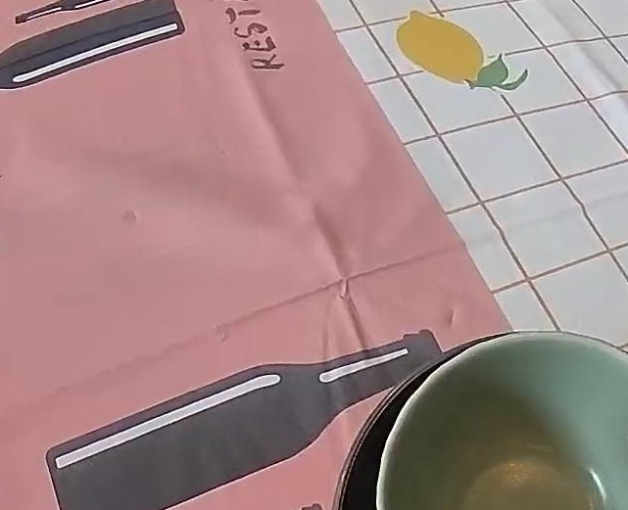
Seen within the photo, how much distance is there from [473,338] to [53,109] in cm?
26.0

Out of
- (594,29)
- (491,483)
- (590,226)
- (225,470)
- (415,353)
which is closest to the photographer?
(491,483)

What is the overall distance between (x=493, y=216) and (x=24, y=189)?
238 millimetres

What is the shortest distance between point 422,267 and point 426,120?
0.308ft

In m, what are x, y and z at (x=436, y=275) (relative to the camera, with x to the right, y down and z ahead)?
(0.056, 0.009, 0.333)

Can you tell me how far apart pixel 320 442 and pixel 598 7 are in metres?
0.352

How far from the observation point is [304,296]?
1.069ft

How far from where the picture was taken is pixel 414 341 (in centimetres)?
31.5

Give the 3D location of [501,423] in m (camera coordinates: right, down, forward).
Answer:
(0.055, 0.049, 0.206)

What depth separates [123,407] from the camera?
0.976ft

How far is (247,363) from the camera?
0.308 m

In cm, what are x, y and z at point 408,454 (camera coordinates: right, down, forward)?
(2.5, 5.4, 19.0)

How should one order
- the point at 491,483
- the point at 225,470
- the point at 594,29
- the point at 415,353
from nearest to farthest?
the point at 491,483, the point at 225,470, the point at 415,353, the point at 594,29

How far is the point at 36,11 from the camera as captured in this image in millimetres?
439

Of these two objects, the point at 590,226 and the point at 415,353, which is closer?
the point at 415,353

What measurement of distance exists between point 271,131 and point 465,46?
133mm

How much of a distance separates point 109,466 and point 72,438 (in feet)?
0.071

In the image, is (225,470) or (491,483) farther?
(225,470)

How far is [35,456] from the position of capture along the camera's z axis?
285 mm

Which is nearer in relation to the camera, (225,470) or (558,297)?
(225,470)

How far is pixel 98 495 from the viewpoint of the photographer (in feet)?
0.907

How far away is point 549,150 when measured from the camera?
1.239 feet

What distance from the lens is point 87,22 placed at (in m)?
0.430
